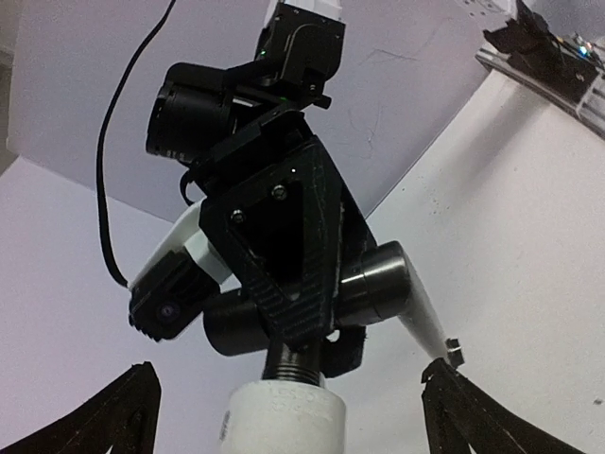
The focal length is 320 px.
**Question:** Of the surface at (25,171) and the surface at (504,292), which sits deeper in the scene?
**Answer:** surface at (25,171)

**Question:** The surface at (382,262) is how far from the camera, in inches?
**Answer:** 4.2

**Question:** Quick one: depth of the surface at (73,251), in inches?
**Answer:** 23.6

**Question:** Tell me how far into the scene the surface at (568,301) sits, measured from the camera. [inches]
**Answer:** 11.2

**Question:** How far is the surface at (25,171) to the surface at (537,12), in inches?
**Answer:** 49.3

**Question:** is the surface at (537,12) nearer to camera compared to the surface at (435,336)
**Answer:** No

